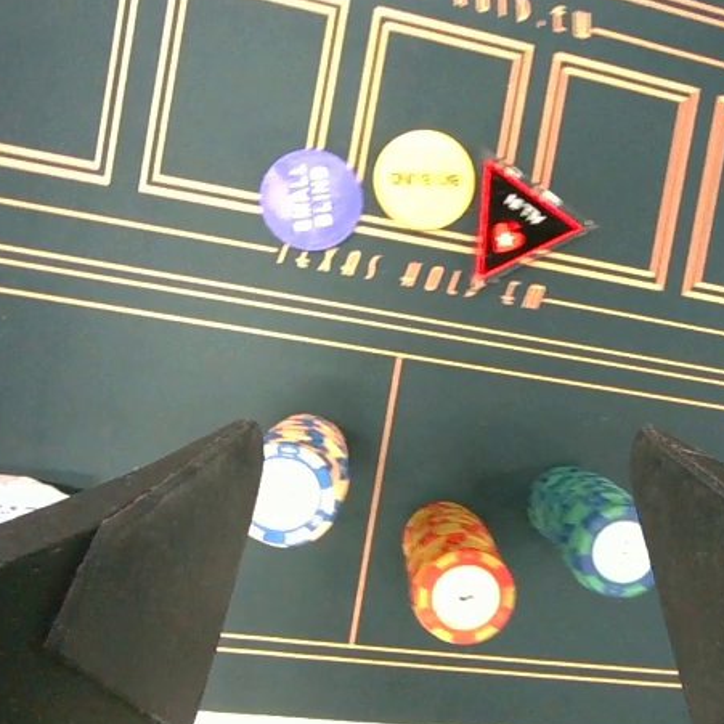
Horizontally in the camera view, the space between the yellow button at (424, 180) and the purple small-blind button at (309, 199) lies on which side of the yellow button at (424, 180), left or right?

left

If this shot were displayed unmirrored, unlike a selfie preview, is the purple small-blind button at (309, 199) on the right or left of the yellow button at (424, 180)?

left

